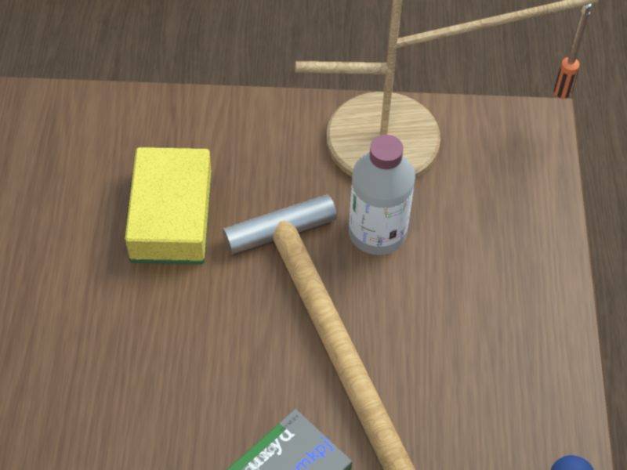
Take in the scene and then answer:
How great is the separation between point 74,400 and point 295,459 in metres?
0.21

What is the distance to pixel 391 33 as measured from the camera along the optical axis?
1115 mm

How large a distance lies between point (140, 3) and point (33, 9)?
231 millimetres

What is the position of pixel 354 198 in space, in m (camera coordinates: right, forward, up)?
(0.039, 1.125, 0.034)

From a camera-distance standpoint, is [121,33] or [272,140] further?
[121,33]

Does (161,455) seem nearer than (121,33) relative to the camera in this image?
Yes

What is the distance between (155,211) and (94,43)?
1.48 metres

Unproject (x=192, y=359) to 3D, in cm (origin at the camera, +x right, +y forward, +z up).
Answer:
(-11.2, 110.5, -11.5)

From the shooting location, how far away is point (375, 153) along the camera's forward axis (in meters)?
1.08

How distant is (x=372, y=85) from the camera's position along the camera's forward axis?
98.02 inches

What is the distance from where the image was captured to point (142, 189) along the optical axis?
1.16 metres

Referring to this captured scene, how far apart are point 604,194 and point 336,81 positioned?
593 mm

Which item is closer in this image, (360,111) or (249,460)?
(249,460)

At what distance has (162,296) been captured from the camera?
114.3 cm

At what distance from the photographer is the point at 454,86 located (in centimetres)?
249.2

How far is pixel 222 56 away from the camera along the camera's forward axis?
2529 millimetres

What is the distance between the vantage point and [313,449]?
102.6cm
